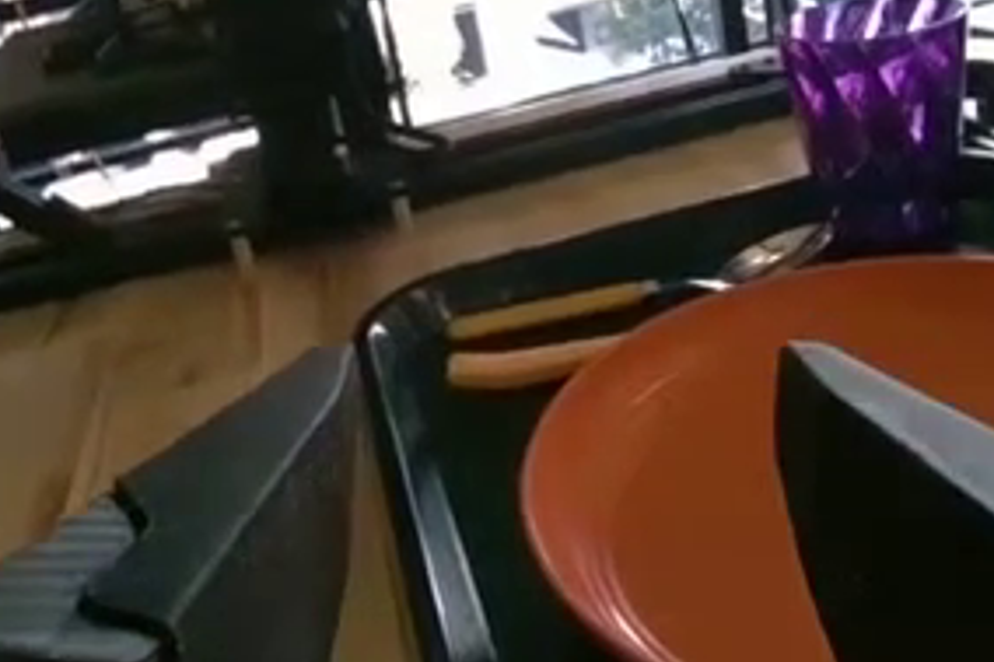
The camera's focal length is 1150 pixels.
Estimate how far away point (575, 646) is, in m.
0.355
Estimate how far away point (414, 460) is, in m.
0.455
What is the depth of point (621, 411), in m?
0.436
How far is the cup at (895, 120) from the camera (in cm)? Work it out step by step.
True span ≈ 7.8 cm
Edges: (801, 126), (961, 116)
Span in the image = sqrt((961 - 801)^2 + (126 - 116)^2) = 160 px
Distance from the camera = focal length * true span / span in the image = 1150 * 7.8 / 160 = 56.1 cm
